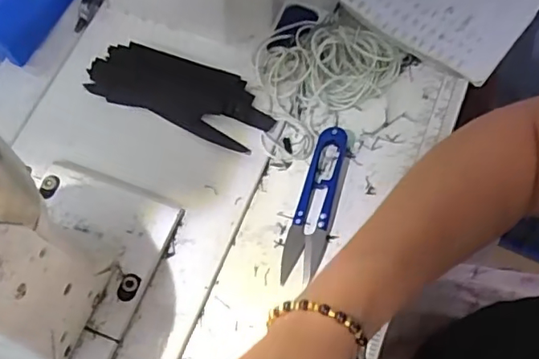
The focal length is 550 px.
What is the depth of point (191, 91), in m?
0.41
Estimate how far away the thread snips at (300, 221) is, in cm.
38.0
